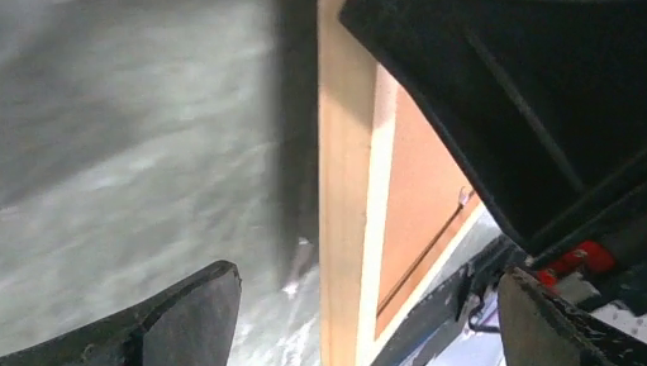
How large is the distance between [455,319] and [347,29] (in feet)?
1.546

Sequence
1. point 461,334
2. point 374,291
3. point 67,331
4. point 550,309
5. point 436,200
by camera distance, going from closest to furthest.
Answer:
point 550,309, point 67,331, point 374,291, point 436,200, point 461,334

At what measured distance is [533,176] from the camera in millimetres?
112

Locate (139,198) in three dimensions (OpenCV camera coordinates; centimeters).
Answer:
(-6.0, 0.5, 18.8)

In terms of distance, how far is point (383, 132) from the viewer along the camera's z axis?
0.172 m

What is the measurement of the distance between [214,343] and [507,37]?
0.308ft

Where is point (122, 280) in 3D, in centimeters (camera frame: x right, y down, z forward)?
(-6.9, 3.4, 19.8)

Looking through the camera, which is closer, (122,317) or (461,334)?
(122,317)

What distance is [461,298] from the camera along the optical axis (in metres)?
0.549

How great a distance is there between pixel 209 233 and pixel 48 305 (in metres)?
0.062

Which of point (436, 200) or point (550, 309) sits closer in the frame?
point (550, 309)

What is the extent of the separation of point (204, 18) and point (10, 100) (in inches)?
2.36

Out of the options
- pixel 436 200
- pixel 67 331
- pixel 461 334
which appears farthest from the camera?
pixel 461 334

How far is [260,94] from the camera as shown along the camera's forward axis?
0.210 m

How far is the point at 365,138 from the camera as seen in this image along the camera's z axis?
169 mm

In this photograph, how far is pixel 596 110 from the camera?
96 mm

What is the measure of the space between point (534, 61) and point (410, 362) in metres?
0.446

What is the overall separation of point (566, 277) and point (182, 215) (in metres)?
0.140

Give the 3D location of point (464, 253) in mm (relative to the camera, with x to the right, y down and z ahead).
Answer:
(132, 67, 500)

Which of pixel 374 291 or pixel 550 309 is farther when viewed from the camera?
pixel 374 291

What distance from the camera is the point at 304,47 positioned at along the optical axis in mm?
218

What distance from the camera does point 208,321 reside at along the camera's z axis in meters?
0.127

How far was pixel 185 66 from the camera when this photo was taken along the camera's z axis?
0.180 meters
